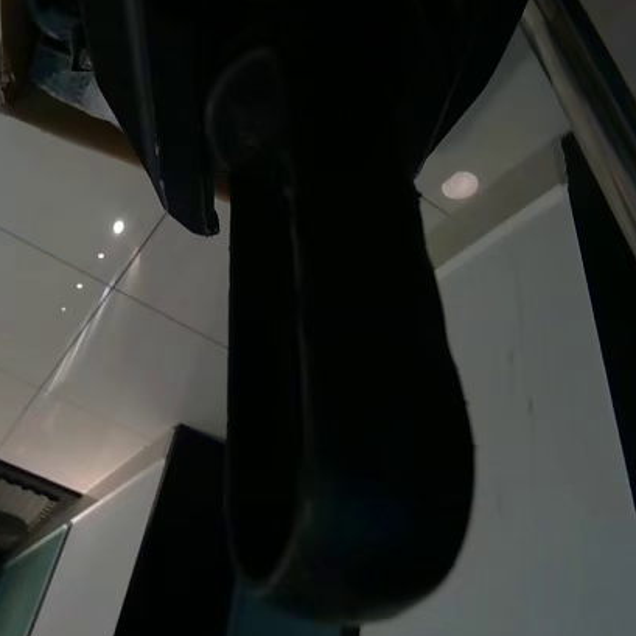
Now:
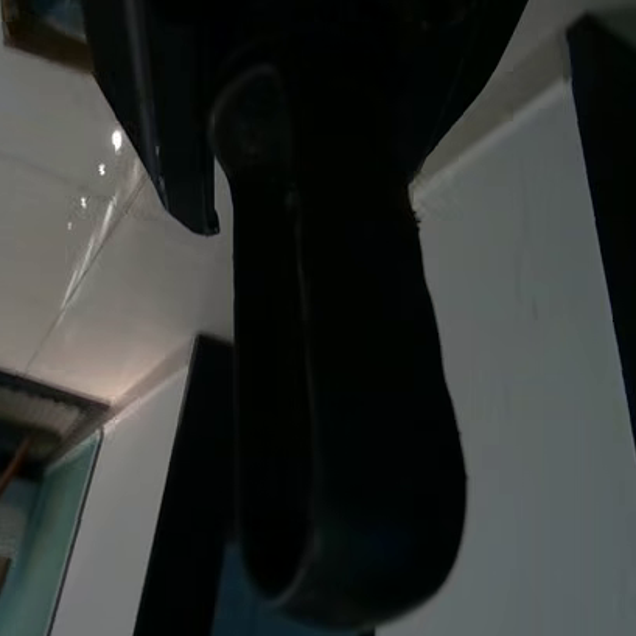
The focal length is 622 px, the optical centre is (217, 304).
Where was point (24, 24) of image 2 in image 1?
[21, 90]
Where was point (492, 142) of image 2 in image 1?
[487, 243]
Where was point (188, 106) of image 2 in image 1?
on the gripper
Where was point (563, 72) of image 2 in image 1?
[559, 178]
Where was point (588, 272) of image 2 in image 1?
[589, 379]
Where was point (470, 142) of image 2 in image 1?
[465, 243]
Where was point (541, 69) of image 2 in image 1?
[536, 176]
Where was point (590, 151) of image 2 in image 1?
[587, 256]
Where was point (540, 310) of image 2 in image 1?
[539, 416]
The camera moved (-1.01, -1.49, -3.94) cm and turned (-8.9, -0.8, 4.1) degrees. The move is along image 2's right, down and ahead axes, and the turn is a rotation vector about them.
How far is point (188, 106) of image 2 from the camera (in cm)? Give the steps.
In image 1: it moves with the camera, so can't triangulate
Depth ≈ 7.0 cm
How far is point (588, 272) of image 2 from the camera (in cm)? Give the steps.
In image 1: (589, 379)
Lens distortion: small
With the camera's turn undone = (589, 379) rotated by (8.9, 0.8, -4.1) degrees = (601, 255)
Shift in y = 255 − 272 = -17 px
Pixels from centre = 255 − 304 = -49 px
Depth = (focal length × move down − pixels from centre × move ahead) / shift = (622 × (-1.49) − (-49) × (-3.94)) / (-17) = (-926.78 − 193.06) / (-17) = -1119.84 / (-17) = 65.9 cm
